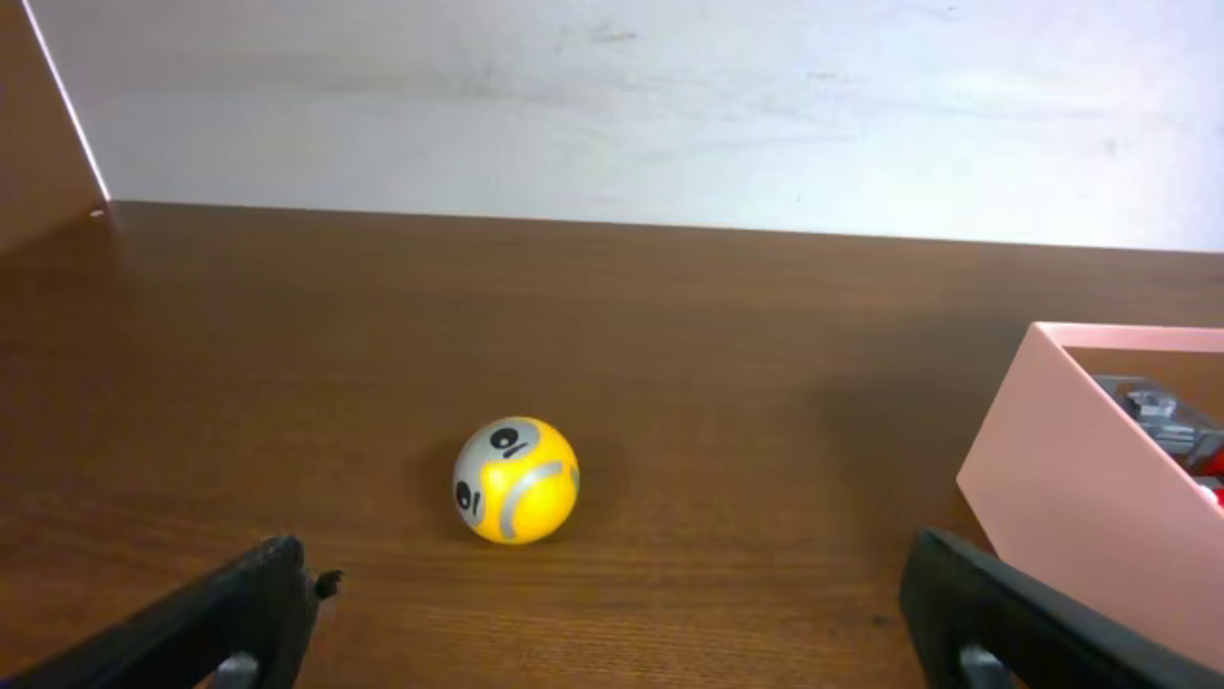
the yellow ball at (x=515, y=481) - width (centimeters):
5.7
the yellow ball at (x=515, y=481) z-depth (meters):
0.267
